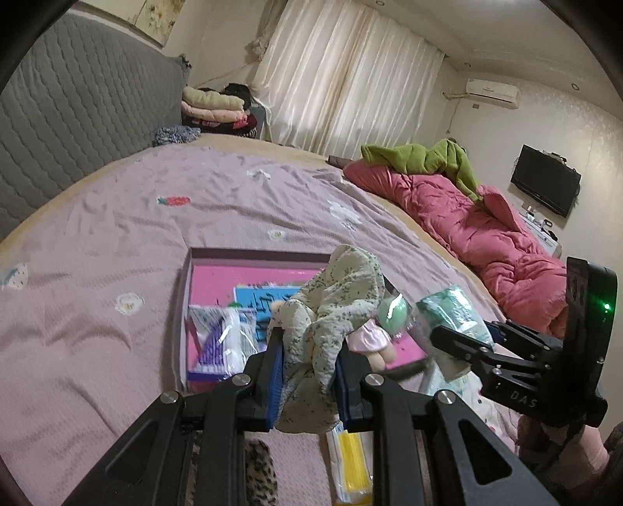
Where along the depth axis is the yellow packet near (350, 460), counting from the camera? 15.4 cm
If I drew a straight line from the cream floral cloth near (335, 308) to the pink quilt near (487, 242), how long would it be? 84.3 cm
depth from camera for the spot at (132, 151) 71.1 cm
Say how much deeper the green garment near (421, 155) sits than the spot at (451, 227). 18.0 cm
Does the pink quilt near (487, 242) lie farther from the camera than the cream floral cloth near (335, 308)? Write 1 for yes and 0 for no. 1
